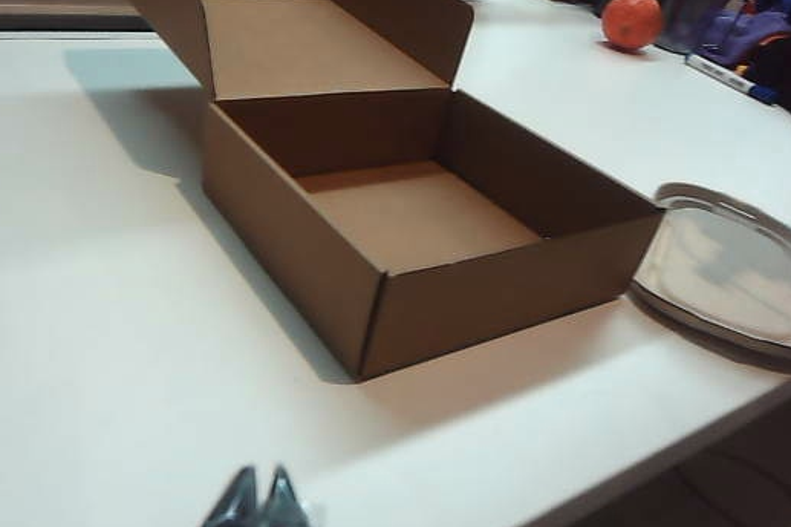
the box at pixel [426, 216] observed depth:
46.9 centimeters.
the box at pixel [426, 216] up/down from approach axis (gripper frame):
14.8 centimeters down.
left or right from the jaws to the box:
Right.
